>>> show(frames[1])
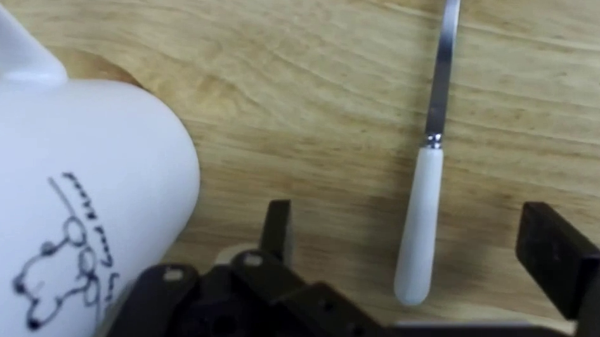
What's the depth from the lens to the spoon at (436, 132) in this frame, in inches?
6.2 inches
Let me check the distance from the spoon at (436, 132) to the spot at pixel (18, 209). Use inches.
4.9 inches
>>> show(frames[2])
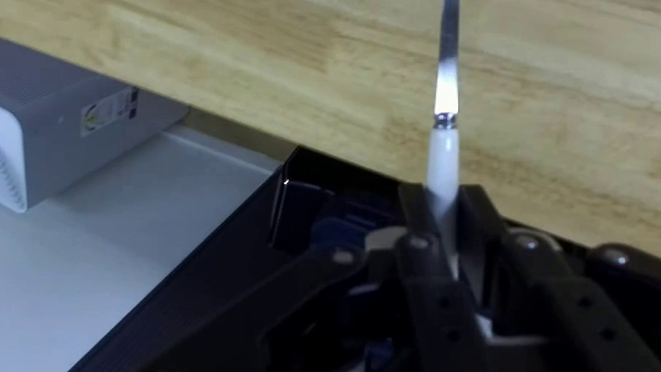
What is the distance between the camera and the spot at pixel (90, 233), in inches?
44.2 inches
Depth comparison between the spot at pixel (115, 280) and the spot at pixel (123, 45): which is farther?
the spot at pixel (115, 280)
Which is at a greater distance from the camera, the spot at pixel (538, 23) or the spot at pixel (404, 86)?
the spot at pixel (404, 86)
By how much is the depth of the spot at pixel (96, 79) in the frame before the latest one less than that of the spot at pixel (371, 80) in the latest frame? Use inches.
8.9 inches
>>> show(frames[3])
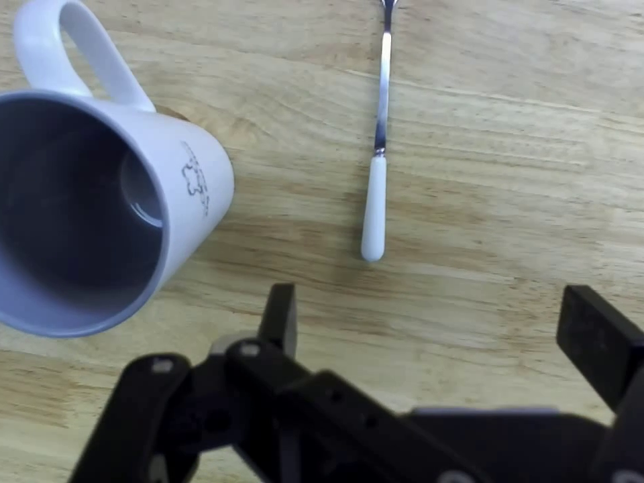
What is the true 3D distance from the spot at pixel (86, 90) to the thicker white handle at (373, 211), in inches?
6.1 inches
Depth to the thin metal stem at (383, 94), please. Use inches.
10.7 inches
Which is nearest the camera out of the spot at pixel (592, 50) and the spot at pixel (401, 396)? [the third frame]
the spot at pixel (592, 50)
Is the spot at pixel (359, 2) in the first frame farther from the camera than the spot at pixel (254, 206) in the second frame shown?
no
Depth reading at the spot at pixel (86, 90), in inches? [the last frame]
7.3 inches
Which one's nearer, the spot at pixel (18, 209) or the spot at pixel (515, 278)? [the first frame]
the spot at pixel (18, 209)
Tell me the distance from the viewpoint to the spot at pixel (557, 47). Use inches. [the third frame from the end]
5.9 inches
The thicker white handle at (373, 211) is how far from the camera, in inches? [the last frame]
11.0 inches
